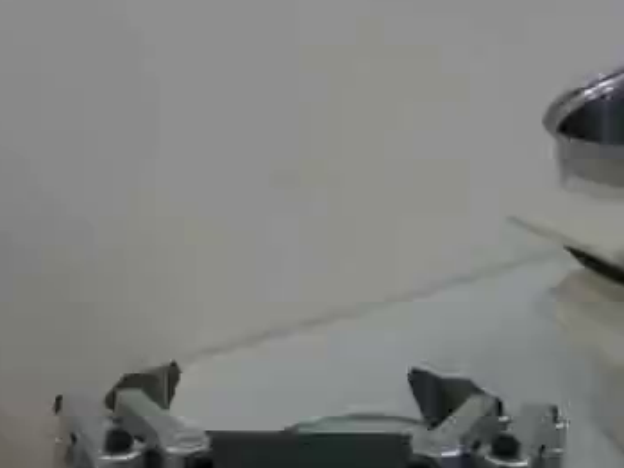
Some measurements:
In camera coordinates, the point at <422, 215> has a depth of 65.5cm.
From the lens, the point at <383, 379> is about 55.3cm away.
The point at <397, 61> is at a depth of 59.4cm.
Measured from the camera, the point at <378, 284> is 68.1cm away.
